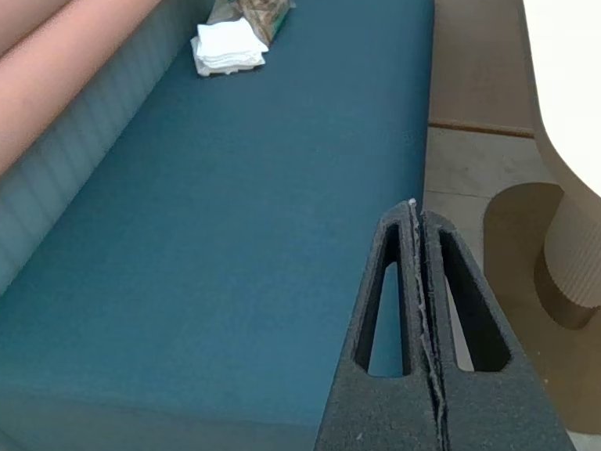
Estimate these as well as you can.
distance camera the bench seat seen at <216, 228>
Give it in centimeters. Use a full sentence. Relative to the camera, the bench seat seen at <216, 228> sits at a depth of 74.0 centimeters.
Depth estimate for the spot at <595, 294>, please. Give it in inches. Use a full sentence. The estimated depth of the spot at <595, 294> from the camera is 36.7 inches.
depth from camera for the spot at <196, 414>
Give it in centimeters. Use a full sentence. The depth of the spot at <196, 414> is 57.6 centimeters.
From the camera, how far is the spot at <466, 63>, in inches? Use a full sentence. Measured from the camera, the spot at <466, 63> is 59.3 inches away.
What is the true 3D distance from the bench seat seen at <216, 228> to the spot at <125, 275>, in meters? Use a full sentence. A straight line from the bench seat seen at <216, 228> to the spot at <125, 275> would be 0.133 meters long.
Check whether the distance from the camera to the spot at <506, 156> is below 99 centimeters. No.
